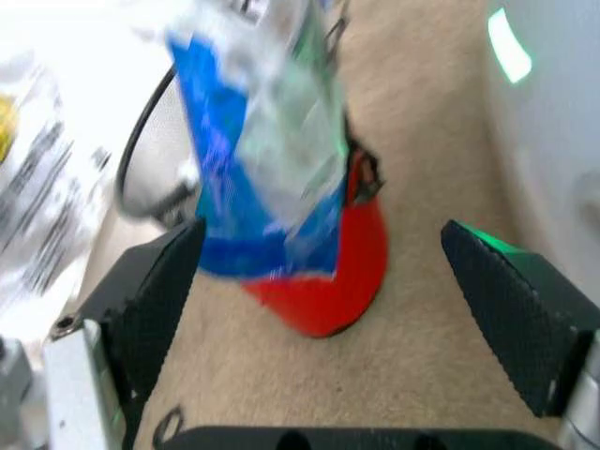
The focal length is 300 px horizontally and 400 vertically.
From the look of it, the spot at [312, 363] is 15.9 in from the camera.
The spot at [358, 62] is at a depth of 25.4 in.
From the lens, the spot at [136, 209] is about 10.9 in away.
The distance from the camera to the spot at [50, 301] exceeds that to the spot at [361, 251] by 2.4 in.
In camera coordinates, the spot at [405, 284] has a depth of 15.1 in.
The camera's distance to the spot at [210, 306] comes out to 22.5 in.
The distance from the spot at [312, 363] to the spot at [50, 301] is 14.0 in.
